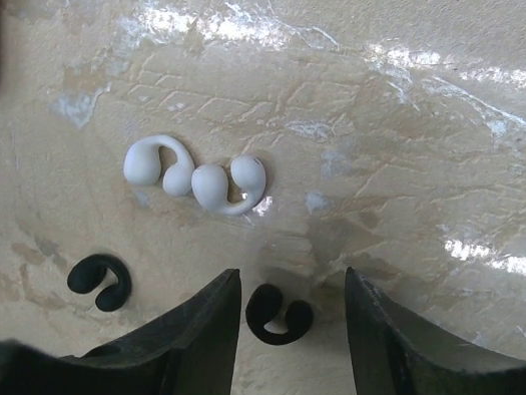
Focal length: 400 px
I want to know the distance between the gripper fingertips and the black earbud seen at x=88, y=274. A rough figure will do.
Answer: 0.09 m
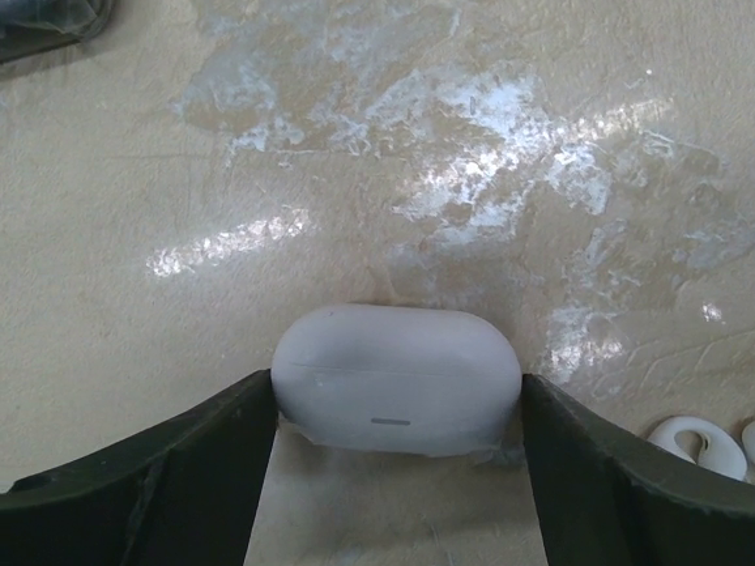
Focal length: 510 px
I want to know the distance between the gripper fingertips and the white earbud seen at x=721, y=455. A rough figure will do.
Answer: 0.10 m
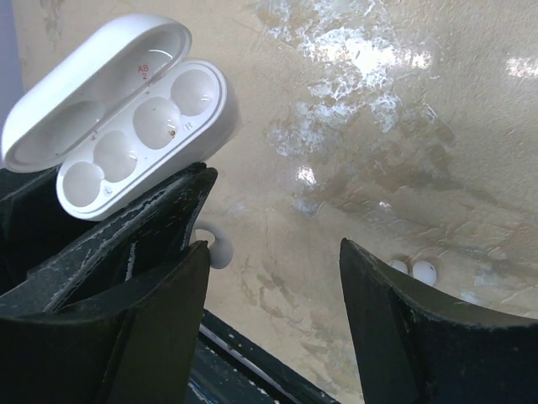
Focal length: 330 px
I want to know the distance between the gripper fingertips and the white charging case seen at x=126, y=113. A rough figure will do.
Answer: 0.08 m
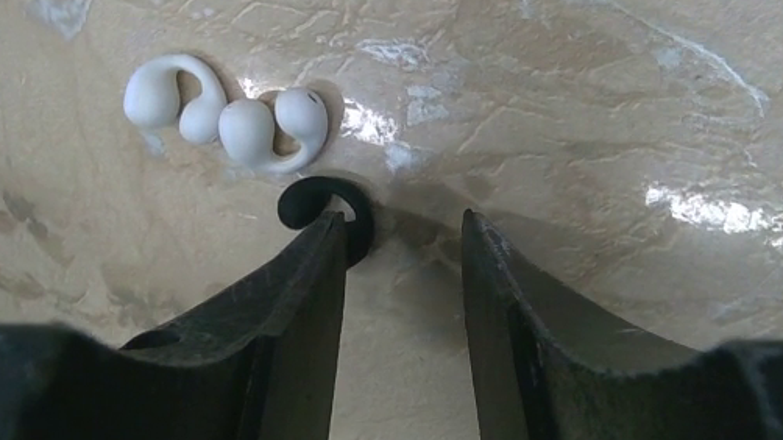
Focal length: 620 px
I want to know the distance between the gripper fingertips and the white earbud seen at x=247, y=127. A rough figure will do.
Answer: 0.05 m
